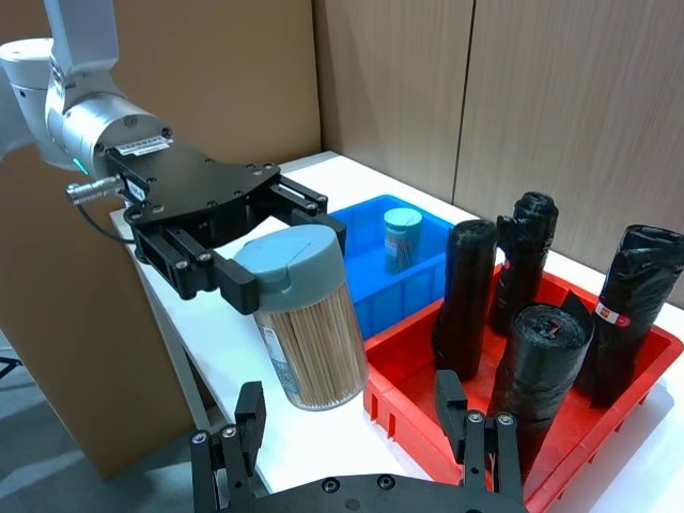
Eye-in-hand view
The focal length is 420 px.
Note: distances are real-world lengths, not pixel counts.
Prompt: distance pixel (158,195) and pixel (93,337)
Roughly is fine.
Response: 76 centimeters

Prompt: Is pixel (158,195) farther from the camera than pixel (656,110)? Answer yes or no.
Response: no

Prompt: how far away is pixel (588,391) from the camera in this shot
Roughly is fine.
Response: 39 centimeters

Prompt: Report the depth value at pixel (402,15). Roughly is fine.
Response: 68 centimeters

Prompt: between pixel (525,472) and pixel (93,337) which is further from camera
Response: pixel (93,337)

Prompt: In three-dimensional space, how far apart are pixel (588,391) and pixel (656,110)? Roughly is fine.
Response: 31 centimeters

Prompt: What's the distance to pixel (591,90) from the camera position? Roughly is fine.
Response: 50 centimeters

